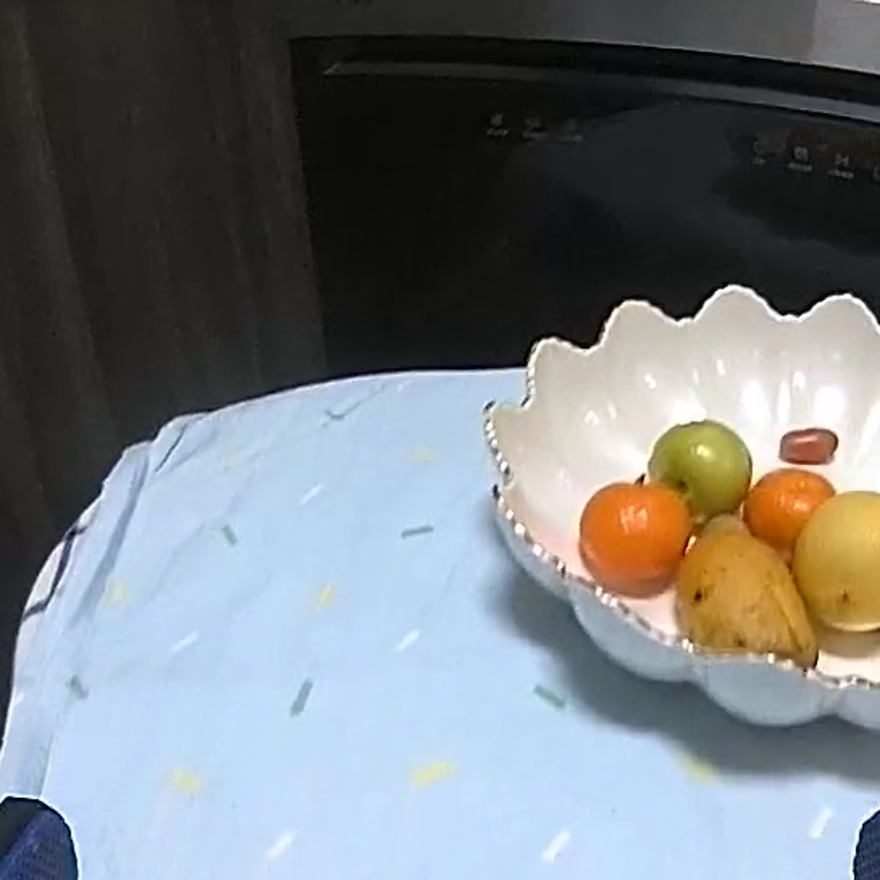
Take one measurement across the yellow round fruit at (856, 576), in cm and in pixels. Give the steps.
True span ~ 5.6 cm
Endpoints: (856, 491), (856, 635)
Apparent span = 635 - 491 = 144 px
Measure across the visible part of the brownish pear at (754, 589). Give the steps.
True span ~ 4.9 cm
Endpoints: (677, 578), (800, 596)
Apparent span = sqrt((800 - 677)**2 + (596 - 578)**2) = 124 px
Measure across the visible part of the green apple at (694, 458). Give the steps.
True span ~ 4.7 cm
Endpoints: (666, 431), (742, 504)
Apparent span = sqrt((742 - 666)**2 + (504 - 431)**2) = 105 px
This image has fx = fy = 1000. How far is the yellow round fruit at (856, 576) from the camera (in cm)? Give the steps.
Distance from the camera = focal length * true span / apparent span = 1000 * 5.6 / 144 = 38.9 cm
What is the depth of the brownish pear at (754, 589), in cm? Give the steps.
Distance from the camera = focal length * true span / apparent span = 1000 * 4.9 / 124 = 39.5 cm
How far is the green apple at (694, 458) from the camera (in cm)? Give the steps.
Distance from the camera = focal length * true span / apparent span = 1000 * 4.7 / 105 = 44.8 cm
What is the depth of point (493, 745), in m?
0.369
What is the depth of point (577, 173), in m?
0.666
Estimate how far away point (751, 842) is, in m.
0.328
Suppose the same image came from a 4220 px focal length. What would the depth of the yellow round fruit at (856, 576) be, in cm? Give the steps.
Distance from the camera = focal length * true span / apparent span = 4220 * 5.6 / 144 = 164.1 cm
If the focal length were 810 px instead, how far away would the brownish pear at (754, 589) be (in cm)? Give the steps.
Distance from the camera = focal length * true span / apparent span = 810 * 4.9 / 124 = 32.0 cm
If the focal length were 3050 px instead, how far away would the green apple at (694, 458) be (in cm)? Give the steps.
Distance from the camera = focal length * true span / apparent span = 3050 * 4.7 / 105 = 136.5 cm
